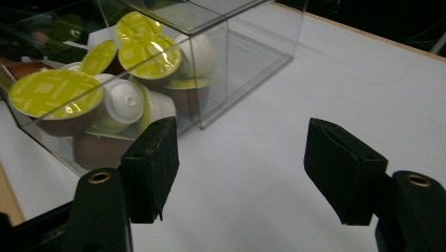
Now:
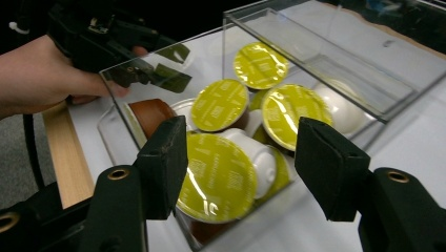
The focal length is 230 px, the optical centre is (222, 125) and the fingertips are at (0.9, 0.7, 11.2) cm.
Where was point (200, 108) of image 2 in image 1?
[83, 67]
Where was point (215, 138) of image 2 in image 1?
[70, 72]
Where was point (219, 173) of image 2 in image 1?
[65, 90]
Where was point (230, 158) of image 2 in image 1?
[80, 82]
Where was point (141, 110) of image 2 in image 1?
[19, 70]
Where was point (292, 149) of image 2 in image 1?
[146, 78]
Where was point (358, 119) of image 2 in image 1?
[210, 55]
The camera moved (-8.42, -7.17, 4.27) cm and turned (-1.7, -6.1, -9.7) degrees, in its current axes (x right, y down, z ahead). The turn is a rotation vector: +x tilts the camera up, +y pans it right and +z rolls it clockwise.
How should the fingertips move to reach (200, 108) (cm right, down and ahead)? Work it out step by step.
Same point in image 1: (83, 67)
Lens distortion: small
With the camera's turn undone = (83, 67) rotated by (1.7, 6.1, 9.7) degrees = (125, 43)
Parallax in x = 125 - 200 = -75 px
Pixels from centre = 125 - 222 = -97 px
Depth = (focal length × move right - pixels from centre × move ahead) / parallax = (230 × (-8.42) - (-97) × 4.27) / (-75) = (-1936.6 - (-414.19)) / (-75) = -1522.41 / (-75) = 20.3 cm
Right of the camera = (x - centre x) × depth / focal length = (200 - 222) × 20.3 / 230 = -1.9 cm
Down from the camera = (y - centre y) × depth / focal length = (108 - 125) × 20.3 / 230 = -1.5 cm
Offset = (right, down, depth) - fingertips = (-1.9, -1.5, 20.3) - (0.9, 0.7, 11.2) = (-2.8, -2.2, 9.1) cm
Between the fingers? no
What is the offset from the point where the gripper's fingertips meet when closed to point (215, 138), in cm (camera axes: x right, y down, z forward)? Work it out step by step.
Same point in image 1: (70, 72)
Lens distortion: small
With the camera's turn undone = (70, 72) rotated by (1.7, 6.1, 9.7) degrees = (113, 46)
Parallax in x = 113 - 215 = -102 px
Pixels from centre = 113 - 222 = -109 px
Depth = (focal length × move right - pixels from centre × move ahead) / parallax = (230 × (-8.42) - (-109) × 4.27) / (-102) = (-1936.6 - (-465.43)) / (-102) = -1471.17 / (-102) = 14.4 cm
Right of the camera = (x - centre x) × depth / focal length = (215 - 222) × 14.4 / 230 = -0.4 cm
Down from the camera = (y - centre y) × depth / focal length = (138 - 125) × 14.4 / 230 = 0.8 cm
Offset = (right, down, depth) - fingertips = (-0.4, 0.8, 14.4) - (0.9, 0.7, 11.2) = (-1.3, 0.1, 3.2) cm
Between the fingers? no
